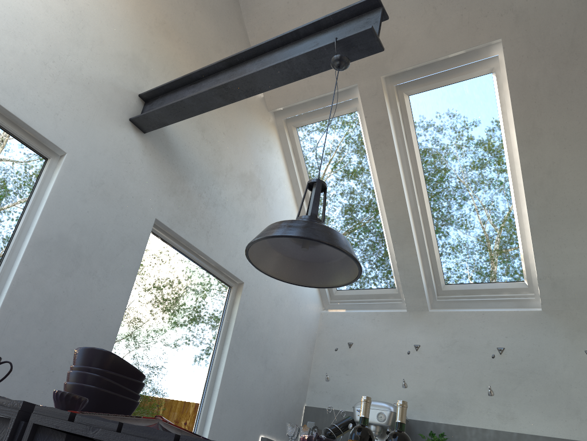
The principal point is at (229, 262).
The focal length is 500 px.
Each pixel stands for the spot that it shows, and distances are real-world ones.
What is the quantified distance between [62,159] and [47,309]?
0.81m

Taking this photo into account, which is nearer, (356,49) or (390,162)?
(356,49)

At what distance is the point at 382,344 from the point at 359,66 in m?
2.22

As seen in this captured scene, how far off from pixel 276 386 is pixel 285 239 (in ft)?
7.94

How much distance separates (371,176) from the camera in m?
4.16

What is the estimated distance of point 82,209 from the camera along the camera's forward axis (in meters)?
2.77

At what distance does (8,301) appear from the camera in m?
2.41

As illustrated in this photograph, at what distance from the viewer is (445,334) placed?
3947mm

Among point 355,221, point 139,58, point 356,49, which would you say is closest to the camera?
point 356,49

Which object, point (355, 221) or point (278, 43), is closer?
point (278, 43)

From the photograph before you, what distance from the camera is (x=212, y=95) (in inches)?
106

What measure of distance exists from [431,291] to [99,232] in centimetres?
274

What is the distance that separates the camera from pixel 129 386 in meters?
1.46

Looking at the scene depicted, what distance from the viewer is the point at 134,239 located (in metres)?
3.04

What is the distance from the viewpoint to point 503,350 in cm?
364

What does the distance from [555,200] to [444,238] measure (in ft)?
2.76

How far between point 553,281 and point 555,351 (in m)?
0.48

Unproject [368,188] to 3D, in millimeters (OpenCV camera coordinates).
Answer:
(1160, -631, 4212)

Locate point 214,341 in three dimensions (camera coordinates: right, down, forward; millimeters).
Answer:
(-129, 566, 3647)

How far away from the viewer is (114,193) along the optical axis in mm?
2947

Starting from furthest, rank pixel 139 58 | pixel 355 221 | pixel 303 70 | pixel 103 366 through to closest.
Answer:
pixel 355 221 > pixel 139 58 > pixel 303 70 > pixel 103 366

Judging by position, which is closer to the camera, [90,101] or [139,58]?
[90,101]

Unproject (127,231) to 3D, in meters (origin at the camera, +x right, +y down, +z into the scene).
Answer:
(-0.62, -0.19, 3.00)
